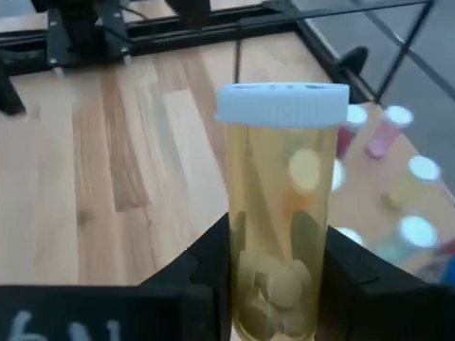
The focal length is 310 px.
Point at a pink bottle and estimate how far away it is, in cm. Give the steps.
Pixel: (397, 118)
Edge pixels: (375, 158), (402, 108)
Apparent size = √((402 - 375)² + (158 - 108)²) = 57 px
Real size ≈ 6.3 cm
Depth = focal length · real size / apparent size = 310 · 6.3 / 57 = 34.3 cm
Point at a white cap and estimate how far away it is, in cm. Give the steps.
Pixel: (261, 104)
Edge pixels: (217, 105), (347, 105)
Apparent size = 347 - 217 = 130 px
Real size ≈ 2.8 cm
Depth = focal length · real size / apparent size = 310 · 2.8 / 130 = 6.7 cm
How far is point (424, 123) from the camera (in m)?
1.643
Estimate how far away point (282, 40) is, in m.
0.568
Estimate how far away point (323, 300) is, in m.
0.074
